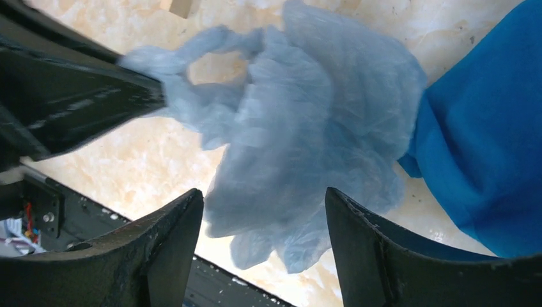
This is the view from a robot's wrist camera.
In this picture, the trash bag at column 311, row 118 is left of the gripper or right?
I'd say right.
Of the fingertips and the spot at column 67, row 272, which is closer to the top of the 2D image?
The fingertips are closer to the top edge than the spot at column 67, row 272.
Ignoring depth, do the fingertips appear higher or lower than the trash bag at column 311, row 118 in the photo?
In the photo, the fingertips appear lower than the trash bag at column 311, row 118.
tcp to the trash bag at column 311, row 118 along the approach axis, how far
16 millimeters along the approach axis.
